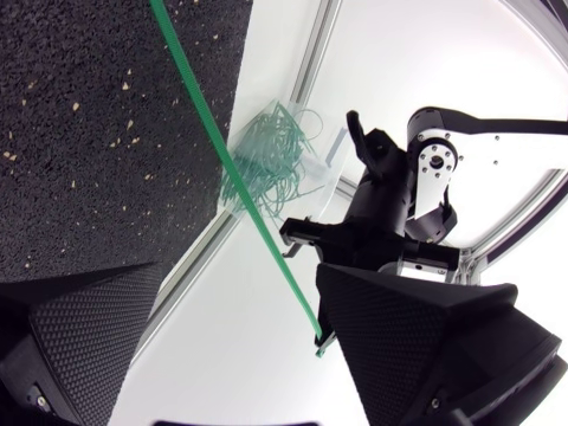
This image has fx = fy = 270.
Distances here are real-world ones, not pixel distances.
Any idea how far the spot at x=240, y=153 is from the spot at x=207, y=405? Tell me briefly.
They're about 0.477 meters apart.
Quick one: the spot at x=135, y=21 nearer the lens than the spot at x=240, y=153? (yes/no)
Yes.
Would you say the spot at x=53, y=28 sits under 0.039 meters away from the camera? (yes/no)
No.
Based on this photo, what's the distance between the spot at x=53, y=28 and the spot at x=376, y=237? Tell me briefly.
Roughly 0.241 meters.
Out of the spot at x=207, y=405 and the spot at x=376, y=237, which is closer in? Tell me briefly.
Looks like the spot at x=376, y=237.
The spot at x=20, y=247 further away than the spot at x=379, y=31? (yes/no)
No.
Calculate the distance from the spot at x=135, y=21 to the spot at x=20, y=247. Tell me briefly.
About 0.158 meters.
